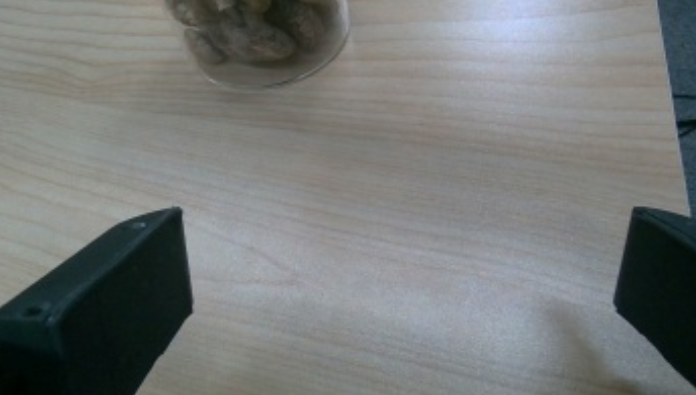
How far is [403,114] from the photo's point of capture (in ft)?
0.482

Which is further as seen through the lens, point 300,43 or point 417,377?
point 300,43

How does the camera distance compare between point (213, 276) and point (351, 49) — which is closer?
point (213, 276)

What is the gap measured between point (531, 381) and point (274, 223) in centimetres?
7.9

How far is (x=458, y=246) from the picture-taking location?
0.393ft

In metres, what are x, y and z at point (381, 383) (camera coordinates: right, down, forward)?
(0.008, 0.044, 0.104)

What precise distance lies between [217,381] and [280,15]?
107 mm

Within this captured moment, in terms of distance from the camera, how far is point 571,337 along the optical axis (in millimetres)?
104

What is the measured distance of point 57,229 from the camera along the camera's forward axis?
0.138 m

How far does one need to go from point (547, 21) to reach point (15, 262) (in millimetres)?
197

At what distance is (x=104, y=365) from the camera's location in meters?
0.064

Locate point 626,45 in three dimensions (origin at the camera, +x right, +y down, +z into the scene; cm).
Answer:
(10.0, -5.4, 15.2)

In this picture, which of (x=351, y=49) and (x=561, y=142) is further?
(x=351, y=49)

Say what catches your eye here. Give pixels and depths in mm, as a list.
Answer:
- jar [251,9]: 134 mm

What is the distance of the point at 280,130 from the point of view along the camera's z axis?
149 mm

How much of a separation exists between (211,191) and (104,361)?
7.9 cm

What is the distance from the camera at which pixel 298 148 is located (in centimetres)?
14.4

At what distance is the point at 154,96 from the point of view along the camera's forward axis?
165 millimetres
